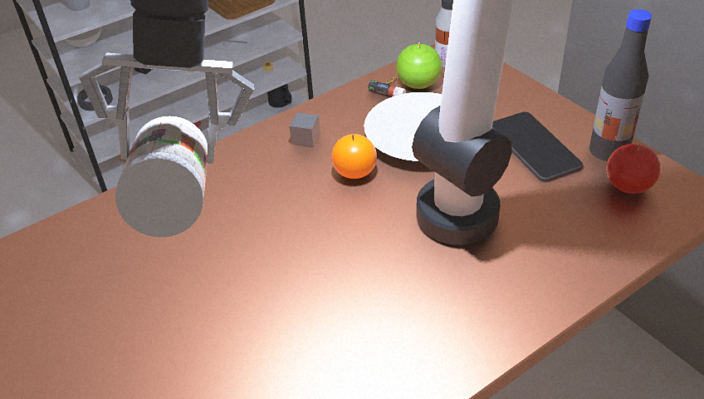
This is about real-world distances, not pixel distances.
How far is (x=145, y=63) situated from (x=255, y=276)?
444 mm

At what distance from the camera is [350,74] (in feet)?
9.329

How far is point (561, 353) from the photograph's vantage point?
1871 mm

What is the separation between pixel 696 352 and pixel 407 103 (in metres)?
1.037

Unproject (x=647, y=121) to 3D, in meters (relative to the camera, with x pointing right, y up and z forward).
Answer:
(0.630, 0.165, 1.609)

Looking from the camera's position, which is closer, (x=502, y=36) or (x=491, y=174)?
(x=502, y=36)

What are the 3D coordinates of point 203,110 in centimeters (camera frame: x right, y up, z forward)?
(-48.2, 29.0, 245.6)

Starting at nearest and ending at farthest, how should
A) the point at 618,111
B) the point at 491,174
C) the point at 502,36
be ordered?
1. the point at 502,36
2. the point at 491,174
3. the point at 618,111

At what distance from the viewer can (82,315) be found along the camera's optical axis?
97.6cm

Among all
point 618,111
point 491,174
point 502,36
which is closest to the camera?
point 502,36

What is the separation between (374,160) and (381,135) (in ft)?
0.321

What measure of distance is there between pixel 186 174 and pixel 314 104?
710 mm

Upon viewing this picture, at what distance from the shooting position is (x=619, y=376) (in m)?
1.814

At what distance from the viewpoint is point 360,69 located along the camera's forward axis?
9.401 feet

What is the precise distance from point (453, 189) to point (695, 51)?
2.410 feet

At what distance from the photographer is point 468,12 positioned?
84.4cm

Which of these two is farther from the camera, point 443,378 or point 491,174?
point 491,174

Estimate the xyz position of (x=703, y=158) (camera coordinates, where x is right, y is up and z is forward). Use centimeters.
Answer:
(71.3, 8.3, 153.1)

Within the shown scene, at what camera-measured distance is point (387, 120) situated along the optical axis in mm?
1238

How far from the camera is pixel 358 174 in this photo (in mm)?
1119

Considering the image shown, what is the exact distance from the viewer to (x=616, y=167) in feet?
3.493

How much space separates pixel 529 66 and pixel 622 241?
190.7 centimetres
